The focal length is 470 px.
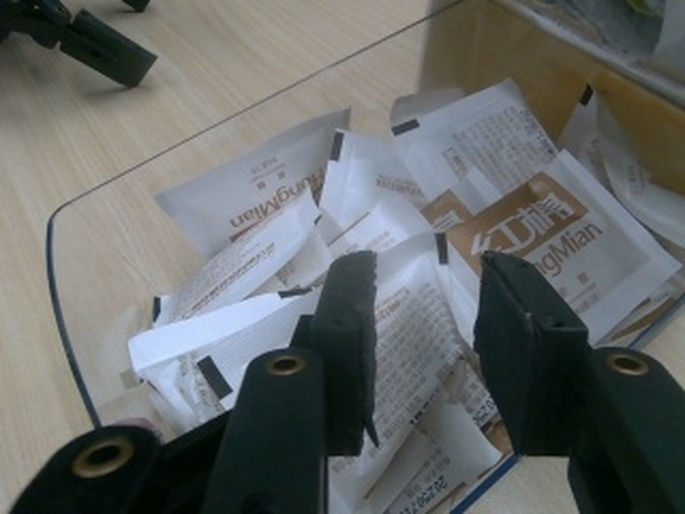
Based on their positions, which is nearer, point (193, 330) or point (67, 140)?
point (193, 330)

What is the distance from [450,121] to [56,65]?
246mm

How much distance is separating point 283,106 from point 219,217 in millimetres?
43

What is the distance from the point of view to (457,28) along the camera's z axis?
0.168 m

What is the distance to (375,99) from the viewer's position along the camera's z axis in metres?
0.165

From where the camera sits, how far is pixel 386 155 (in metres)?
0.159

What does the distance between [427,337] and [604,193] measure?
0.241 feet

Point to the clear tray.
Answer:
(93, 322)

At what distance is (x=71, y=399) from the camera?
16.3 cm

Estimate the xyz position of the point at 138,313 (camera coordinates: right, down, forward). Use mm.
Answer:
(-74, 21, 177)

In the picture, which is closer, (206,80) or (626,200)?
(626,200)

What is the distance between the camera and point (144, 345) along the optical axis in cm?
11.7

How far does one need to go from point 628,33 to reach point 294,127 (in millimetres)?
97

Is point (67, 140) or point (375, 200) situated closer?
point (375, 200)

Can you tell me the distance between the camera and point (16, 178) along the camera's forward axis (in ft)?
0.744

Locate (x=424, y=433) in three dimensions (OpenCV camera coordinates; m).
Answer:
(0.020, 0.043, 0.112)

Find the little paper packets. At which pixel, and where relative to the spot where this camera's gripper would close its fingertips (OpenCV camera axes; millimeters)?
(529, 243), offset (34, -12, 16)

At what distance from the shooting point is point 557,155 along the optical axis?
14.2cm

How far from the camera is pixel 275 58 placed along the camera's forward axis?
296mm
